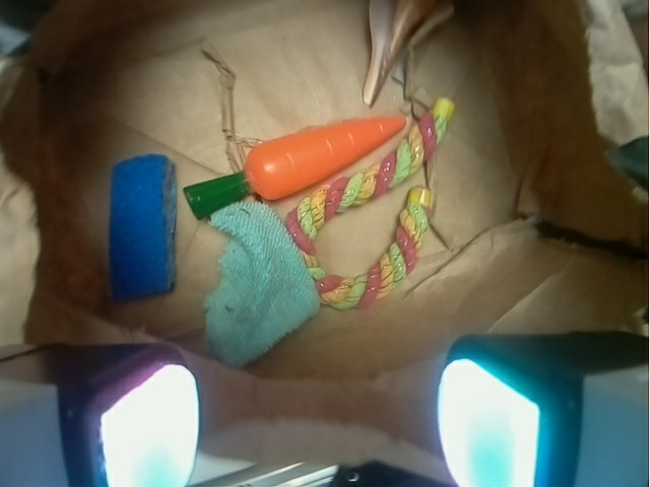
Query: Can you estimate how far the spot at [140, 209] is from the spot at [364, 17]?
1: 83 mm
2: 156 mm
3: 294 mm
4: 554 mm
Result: 2
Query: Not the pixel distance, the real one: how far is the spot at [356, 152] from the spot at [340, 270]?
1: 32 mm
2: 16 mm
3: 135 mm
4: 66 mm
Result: 4
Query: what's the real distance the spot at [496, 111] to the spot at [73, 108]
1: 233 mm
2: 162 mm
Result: 1
